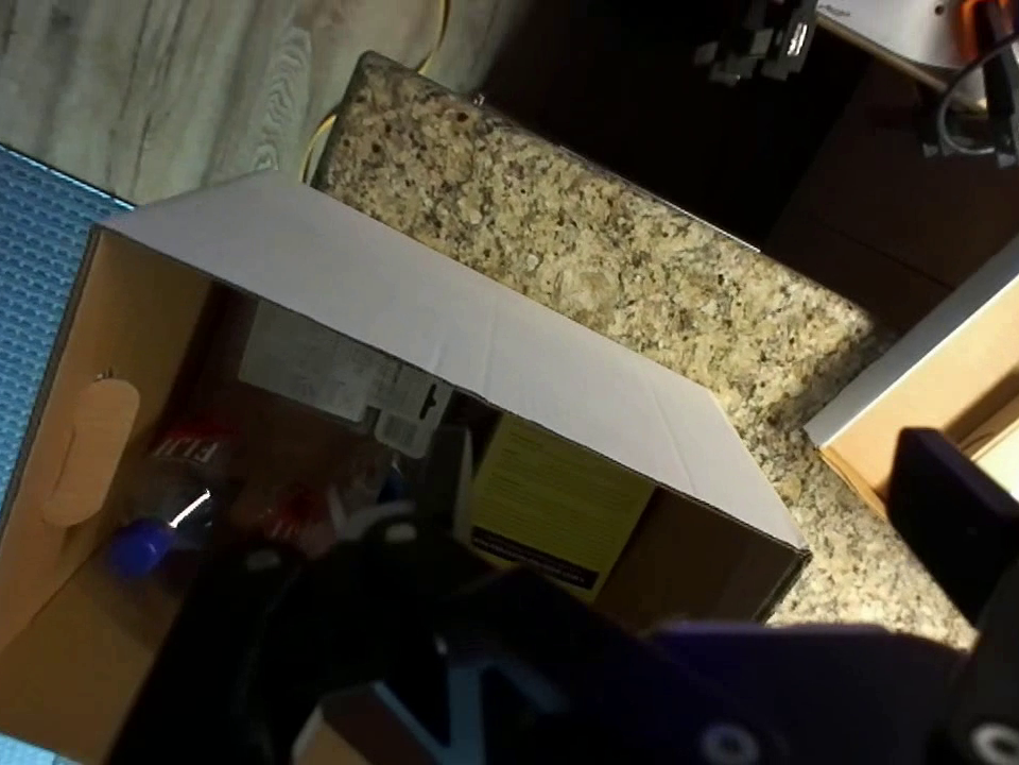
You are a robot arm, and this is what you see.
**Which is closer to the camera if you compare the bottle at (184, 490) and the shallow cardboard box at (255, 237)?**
I'd say the shallow cardboard box.

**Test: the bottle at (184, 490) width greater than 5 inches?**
no

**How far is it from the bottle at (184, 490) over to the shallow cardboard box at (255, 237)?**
Straight line: 8.7 inches.

